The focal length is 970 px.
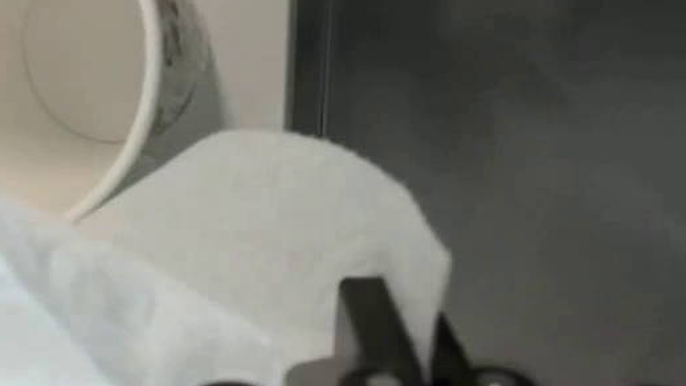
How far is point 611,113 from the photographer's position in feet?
1.603

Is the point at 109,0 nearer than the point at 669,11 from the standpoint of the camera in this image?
Yes

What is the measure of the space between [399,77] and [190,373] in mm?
338

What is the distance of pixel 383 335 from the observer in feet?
0.473

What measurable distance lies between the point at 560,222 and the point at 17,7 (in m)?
0.296

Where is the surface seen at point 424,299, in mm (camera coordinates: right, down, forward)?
(13, 17, 160)

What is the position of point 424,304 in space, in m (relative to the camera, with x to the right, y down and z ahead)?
(0.013, 0.018, 0.157)

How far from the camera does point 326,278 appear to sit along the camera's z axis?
180mm

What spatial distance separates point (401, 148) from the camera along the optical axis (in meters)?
0.499

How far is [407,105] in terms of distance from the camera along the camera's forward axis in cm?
49.4

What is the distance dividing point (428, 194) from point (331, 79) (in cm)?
7.6

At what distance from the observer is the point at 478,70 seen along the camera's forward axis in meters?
0.488

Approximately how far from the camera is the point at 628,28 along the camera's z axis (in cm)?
47.9

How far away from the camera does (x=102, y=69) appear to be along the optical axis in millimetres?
319

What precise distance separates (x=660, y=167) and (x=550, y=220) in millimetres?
55

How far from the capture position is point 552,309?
1.685 ft

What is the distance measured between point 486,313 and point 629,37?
0.151 meters

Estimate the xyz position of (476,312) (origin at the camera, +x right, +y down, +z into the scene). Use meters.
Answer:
(0.068, 0.063, 0.517)

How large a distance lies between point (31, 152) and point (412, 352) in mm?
198
